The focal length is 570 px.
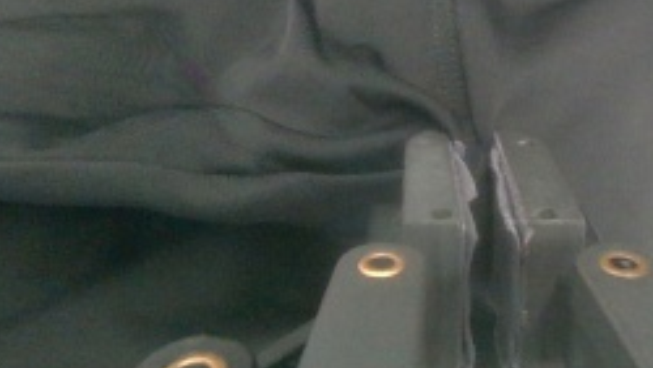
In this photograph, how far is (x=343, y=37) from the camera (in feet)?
0.537

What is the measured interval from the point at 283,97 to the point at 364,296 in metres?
0.104

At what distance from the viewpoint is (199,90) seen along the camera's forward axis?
168 millimetres

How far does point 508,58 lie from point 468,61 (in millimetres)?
16

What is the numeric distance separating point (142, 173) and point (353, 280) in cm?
8.5

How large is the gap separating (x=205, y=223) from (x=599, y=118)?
0.118 m

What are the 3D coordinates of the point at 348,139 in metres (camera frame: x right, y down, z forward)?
(0.006, -0.012, 0.156)

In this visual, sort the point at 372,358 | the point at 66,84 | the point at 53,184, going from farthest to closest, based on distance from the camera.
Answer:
the point at 66,84, the point at 53,184, the point at 372,358

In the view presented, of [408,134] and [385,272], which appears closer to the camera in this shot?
[385,272]

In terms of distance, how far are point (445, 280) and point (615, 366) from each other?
0.026 meters

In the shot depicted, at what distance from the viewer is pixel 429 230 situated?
0.260 feet

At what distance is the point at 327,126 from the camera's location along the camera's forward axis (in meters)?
0.162

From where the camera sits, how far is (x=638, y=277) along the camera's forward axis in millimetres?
65

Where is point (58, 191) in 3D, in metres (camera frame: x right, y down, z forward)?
(-0.058, 0.001, 0.136)

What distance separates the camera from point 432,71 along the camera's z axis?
0.158 metres

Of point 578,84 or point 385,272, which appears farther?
point 578,84

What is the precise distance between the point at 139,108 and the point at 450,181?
0.103 m

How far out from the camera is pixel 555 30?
0.549ft

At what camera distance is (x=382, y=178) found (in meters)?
0.143

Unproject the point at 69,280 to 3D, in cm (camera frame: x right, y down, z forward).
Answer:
(-5.6, 2.1, 13.7)

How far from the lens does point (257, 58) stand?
6.66 inches

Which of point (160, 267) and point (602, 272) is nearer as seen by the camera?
point (602, 272)

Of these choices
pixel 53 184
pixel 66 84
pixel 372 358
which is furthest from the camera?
pixel 66 84
